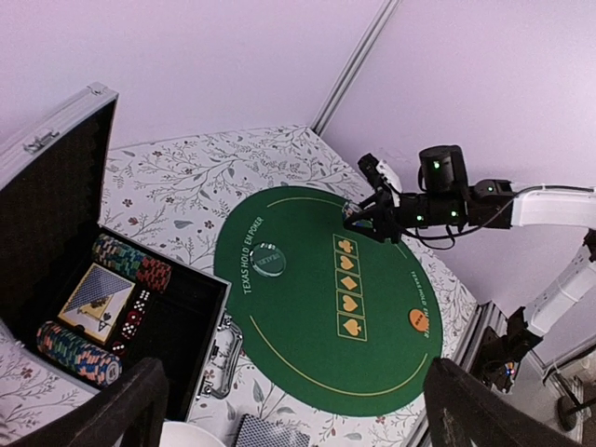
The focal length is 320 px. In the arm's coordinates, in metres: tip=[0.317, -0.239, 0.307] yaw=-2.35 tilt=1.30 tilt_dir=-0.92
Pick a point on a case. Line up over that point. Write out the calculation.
Case: pixel (52, 163)
Spot straight below the gripper: (187, 440)
Offset right in the picture ≈ -0.186 m
Offset up in the picture ≈ 0.159 m
Picture right, in the arm's axes = (cos(yaw), sin(yaw)) = (cos(-2.35), sin(-2.35)) = (-0.703, -0.711)
Picture up, in the arm's axes = (-sin(yaw), cos(yaw)) = (0.711, -0.703)
Move = offset right * picture right + offset up * picture up = -0.186 * (-0.703, -0.711) + 0.159 * (0.711, -0.703) = (0.244, 0.020) m
Target = tip + move = (0.317, -0.239) + (0.244, 0.020) = (0.561, -0.219) m
Length of the move = sqrt(0.244^2 + 0.020^2) = 0.245 m
Lined up to begin with (within 0.02 m)? 0.245 >= 0.02, so no
